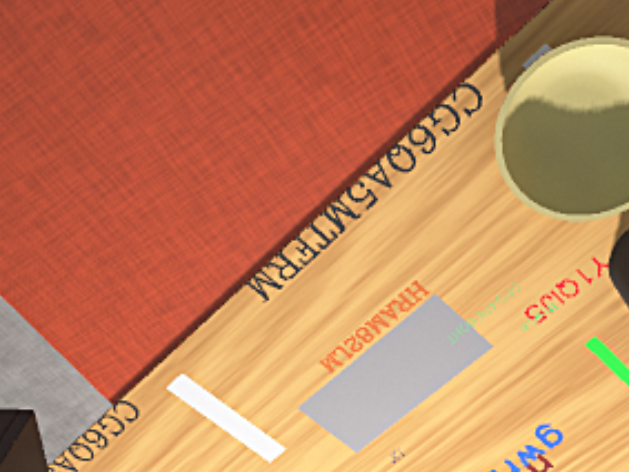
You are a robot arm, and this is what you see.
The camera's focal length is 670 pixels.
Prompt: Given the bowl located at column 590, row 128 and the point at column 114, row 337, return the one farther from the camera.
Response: The point at column 114, row 337

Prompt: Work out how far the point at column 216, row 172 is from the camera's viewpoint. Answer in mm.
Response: Around 316 mm

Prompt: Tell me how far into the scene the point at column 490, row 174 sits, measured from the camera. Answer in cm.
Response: Around 30.4 cm

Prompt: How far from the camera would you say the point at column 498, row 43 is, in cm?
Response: Around 27.9 cm

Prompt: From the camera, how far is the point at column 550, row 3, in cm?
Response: Around 26.8 cm

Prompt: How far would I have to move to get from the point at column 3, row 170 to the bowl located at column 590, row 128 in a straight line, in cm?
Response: Around 26.7 cm

